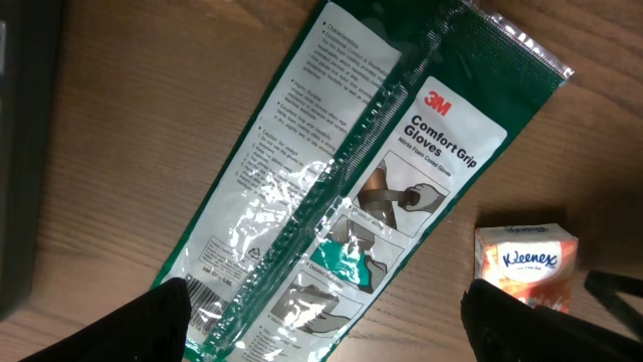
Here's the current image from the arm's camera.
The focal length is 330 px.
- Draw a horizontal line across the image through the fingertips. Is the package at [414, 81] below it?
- no
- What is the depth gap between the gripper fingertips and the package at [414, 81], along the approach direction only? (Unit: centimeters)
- 11 cm
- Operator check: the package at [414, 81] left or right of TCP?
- right
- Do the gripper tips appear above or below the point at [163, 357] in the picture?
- above
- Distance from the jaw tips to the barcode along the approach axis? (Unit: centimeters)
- 9 cm
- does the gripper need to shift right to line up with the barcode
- no
